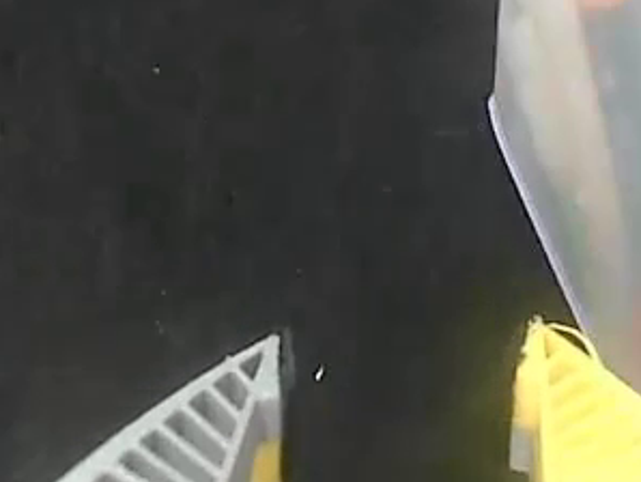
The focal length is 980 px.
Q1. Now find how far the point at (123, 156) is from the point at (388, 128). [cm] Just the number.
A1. 8.3

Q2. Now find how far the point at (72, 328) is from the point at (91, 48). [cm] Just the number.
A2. 8.5

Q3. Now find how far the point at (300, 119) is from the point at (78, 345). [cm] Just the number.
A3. 9.6

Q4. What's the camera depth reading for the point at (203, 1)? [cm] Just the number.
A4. 31.0

